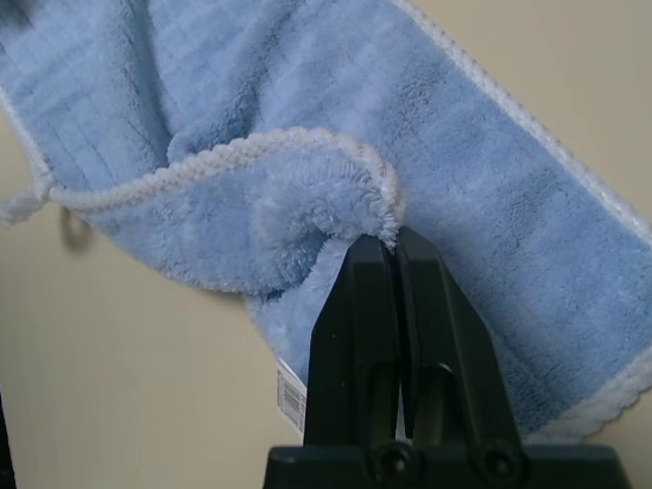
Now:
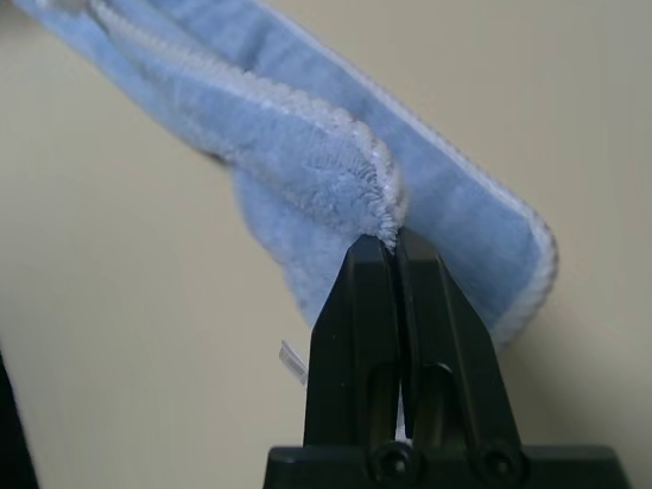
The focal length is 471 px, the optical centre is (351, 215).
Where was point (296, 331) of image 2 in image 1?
hidden
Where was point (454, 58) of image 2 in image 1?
[562, 14]
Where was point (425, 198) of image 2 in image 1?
[510, 204]
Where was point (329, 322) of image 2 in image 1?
on the gripper
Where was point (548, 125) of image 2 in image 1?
out of view
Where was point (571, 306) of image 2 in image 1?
out of view
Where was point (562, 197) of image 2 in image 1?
out of view
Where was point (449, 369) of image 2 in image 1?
on the gripper
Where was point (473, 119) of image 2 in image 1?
[583, 99]
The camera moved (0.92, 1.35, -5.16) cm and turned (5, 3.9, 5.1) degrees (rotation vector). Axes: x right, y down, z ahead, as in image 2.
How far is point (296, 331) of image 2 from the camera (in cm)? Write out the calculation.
Match in image 1: hidden, so can't triangulate
Estimated depth ≈ 20.5 cm
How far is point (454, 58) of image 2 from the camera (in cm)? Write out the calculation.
Match in image 1: (562, 14)
Lens distortion: small
Corrected for the turn = (562, 14) rotated by (-5, -3.9, -5.1) degrees = (503, 50)
Parallax in x = 503 − 454 = 49 px
Pixels from centre = 503 − 351 = 152 px
Depth = (focal length × move right − pixels from centre × move ahead) / parallax = (471 × 0.92 − 152 × (-5.16)) / 49 = (433.32 − (-784.32)) / 49 = 1217.64 / 49 = 24.8 cm
